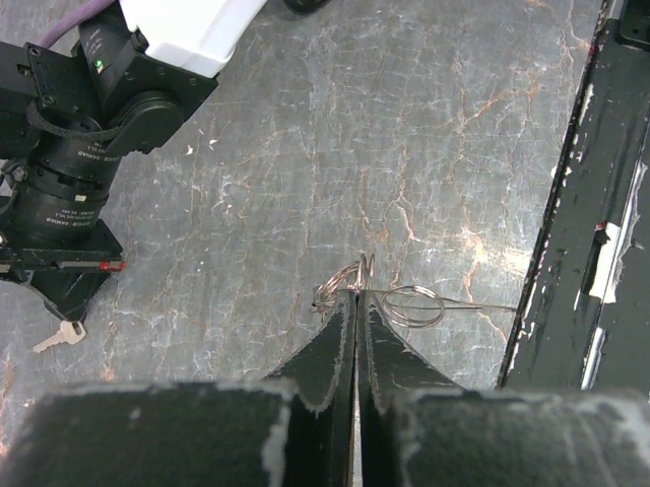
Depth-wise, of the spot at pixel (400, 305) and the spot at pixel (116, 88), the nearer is the spot at pixel (116, 88).
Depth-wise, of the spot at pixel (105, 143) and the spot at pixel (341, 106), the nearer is the spot at pixel (105, 143).
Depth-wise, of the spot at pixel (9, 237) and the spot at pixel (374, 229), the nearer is the spot at pixel (9, 237).
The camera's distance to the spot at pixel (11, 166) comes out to 32.0 centimeters.
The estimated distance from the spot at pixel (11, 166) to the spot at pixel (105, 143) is 7.3 centimeters.
